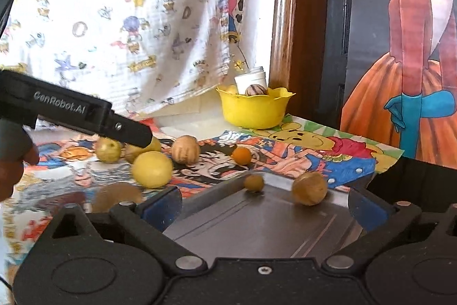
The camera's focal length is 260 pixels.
width (the small brown fruit at (186, 149)) = 5 centimetres.
depth to the golden-brown round fruit at (152, 168) = 33 centimetres.
the metal tray at (226, 220) vs the yellow bowl at (247, 111) closest = The metal tray.
